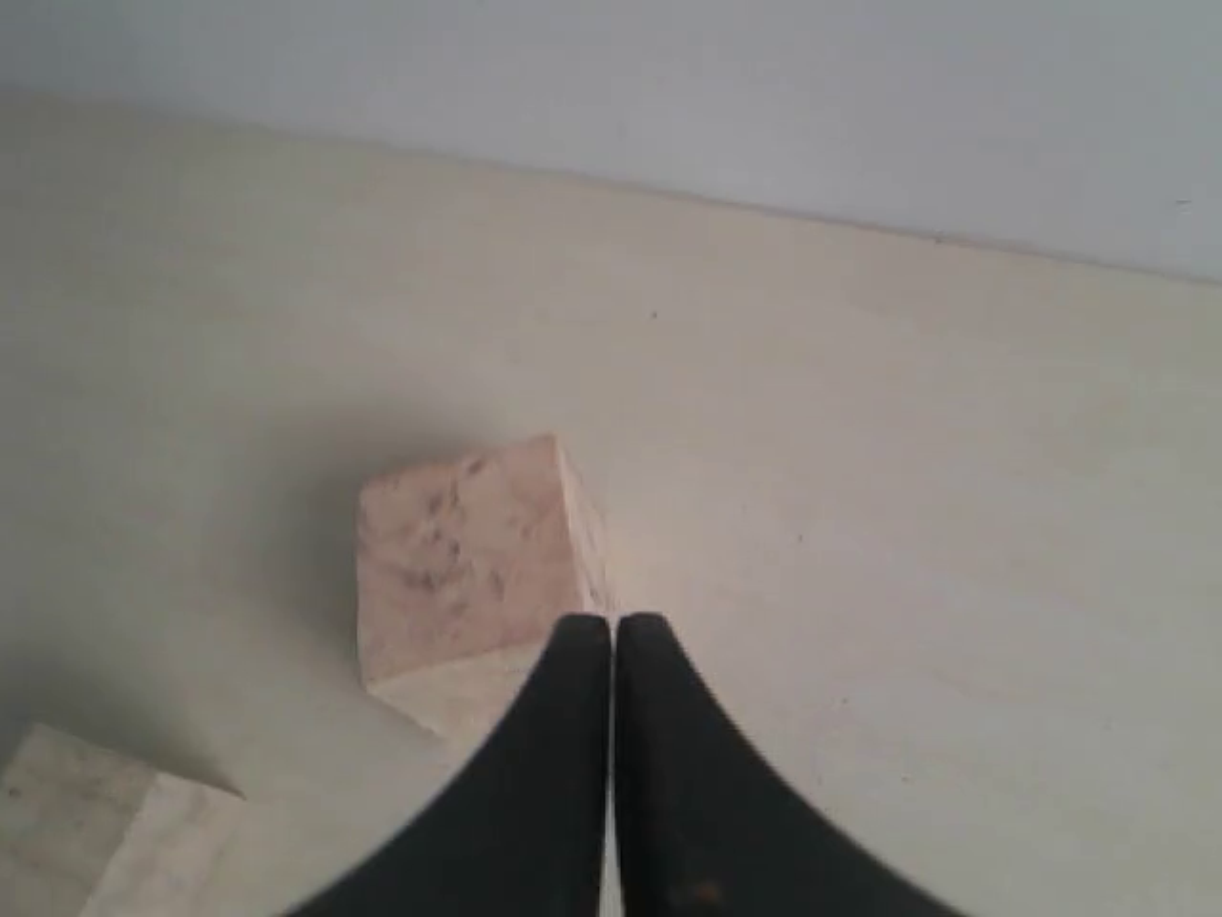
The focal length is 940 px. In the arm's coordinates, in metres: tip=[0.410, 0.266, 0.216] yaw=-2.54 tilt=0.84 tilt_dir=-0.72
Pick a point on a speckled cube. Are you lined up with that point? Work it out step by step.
Speckled cube: at (468, 554)
Where the gripper would land, going straight down: (768, 811)
Error right in the picture ≈ -0.087 m
Error up in the picture ≈ 0.072 m
Picture right, in the arm's axes = (cos(yaw), sin(yaw)) = (cos(-2.54), sin(-2.54)) = (-0.824, -0.566)
Picture up, in the arm's axes = (-sin(yaw), cos(yaw)) = (0.566, -0.824)
Move = error right × picture right + error up × picture up = -0.087 × (-0.824, -0.566) + 0.072 × (0.566, -0.824) = (0.112, -0.010) m
New position = tip + move = (0.410, 0.266) + (0.112, -0.010) = (0.522, 0.256) m
Length of the move = √(0.112² + (-0.010)²) = 0.112 m
Lined up (within 0.02 m)? 0.112 ≥ 0.02, so no
